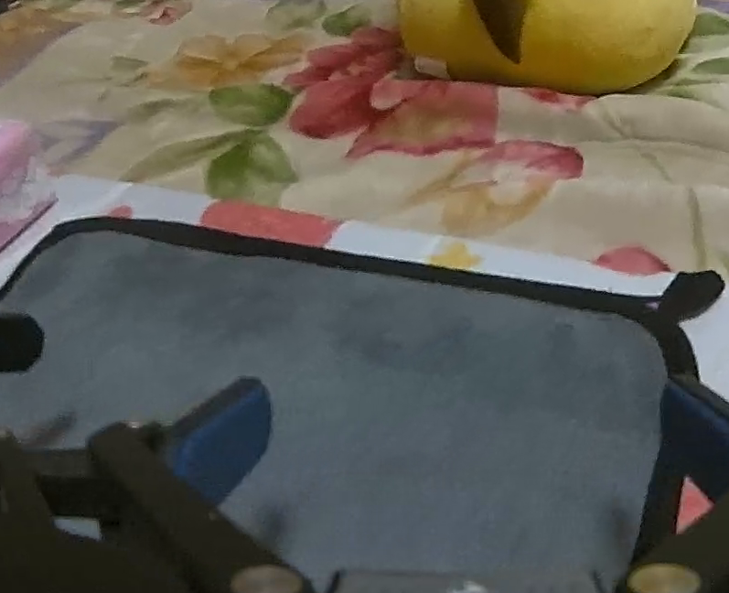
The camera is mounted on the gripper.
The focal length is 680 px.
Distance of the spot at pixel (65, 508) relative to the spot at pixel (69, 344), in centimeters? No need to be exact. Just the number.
19
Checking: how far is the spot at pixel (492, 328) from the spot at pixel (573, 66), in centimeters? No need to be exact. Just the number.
26
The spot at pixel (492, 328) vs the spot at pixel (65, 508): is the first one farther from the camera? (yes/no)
yes
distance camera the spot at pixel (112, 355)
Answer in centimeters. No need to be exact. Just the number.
26
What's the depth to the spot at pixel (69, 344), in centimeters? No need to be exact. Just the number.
26
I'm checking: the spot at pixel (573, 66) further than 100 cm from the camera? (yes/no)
no
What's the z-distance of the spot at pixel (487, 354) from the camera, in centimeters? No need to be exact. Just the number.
24
